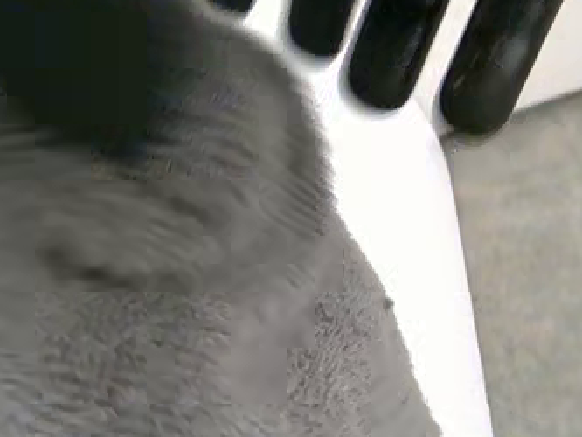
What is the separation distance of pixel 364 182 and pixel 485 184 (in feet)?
1.157

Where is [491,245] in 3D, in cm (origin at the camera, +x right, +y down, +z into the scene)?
(22.0, 2.8, 77.8)

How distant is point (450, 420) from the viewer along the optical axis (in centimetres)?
55.0

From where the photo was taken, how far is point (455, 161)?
866 millimetres

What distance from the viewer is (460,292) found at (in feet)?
2.356

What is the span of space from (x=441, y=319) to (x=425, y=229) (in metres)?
0.086

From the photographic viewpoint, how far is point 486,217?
0.799 metres

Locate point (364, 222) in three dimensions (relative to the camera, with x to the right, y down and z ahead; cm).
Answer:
(5.1, 0.2, 49.0)

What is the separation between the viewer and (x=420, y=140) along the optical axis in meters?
0.758

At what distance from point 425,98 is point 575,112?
0.175 m

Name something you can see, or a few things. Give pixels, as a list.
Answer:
- cloth (102, 397)

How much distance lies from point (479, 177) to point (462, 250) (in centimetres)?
10.7

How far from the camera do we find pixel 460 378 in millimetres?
616

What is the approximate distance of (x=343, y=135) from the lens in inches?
19.93

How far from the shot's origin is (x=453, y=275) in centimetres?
70.5
